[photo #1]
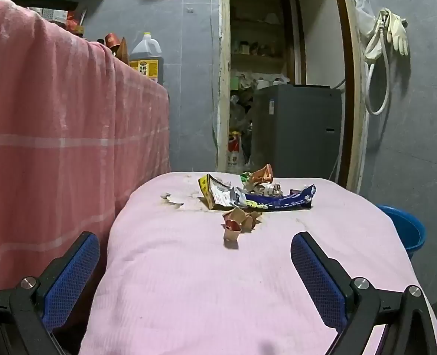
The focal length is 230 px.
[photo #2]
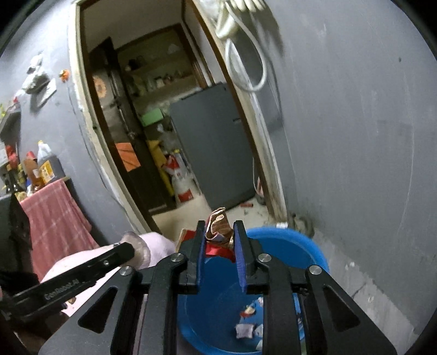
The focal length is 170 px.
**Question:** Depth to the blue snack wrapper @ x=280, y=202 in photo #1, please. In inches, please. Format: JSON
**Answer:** {"answer_in": 13.5}

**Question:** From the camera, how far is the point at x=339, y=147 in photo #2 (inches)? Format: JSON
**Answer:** {"answer_in": 16.6}

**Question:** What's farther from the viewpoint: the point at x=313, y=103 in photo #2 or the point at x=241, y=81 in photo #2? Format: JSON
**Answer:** {"answer": "point at x=241, y=81 in photo #2"}

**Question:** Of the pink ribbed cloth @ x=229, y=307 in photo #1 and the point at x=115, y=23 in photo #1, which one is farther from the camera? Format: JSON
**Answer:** {"answer": "point at x=115, y=23 in photo #1"}

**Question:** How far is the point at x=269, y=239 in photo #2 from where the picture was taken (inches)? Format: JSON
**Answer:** {"answer_in": 12.5}

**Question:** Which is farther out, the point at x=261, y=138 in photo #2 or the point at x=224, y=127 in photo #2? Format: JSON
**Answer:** {"answer": "point at x=224, y=127 in photo #2"}

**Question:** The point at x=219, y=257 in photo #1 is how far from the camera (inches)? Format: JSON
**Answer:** {"answer_in": 9.4}

